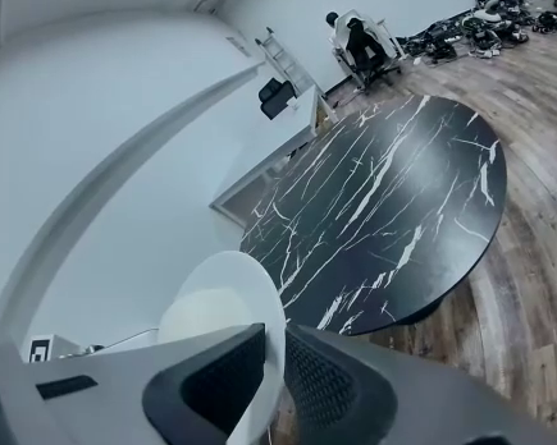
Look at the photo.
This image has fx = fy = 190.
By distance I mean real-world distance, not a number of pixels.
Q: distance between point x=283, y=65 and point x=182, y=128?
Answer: 3363 mm
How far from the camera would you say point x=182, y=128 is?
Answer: 1526 mm
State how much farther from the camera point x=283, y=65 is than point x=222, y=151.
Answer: 1717 mm
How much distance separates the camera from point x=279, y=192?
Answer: 736 mm
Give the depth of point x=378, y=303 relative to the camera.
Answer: 258 mm
